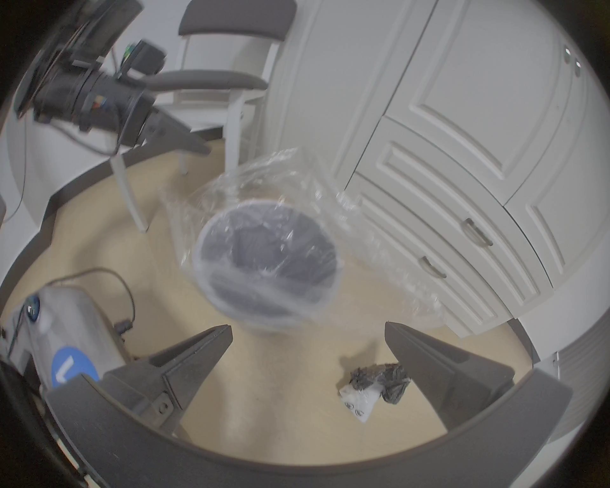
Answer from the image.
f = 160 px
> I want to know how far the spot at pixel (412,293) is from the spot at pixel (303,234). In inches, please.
20.9
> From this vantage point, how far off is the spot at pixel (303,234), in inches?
12.8
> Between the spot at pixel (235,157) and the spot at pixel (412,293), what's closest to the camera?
spot at pixel (235,157)
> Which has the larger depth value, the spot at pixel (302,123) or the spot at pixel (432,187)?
spot at pixel (302,123)
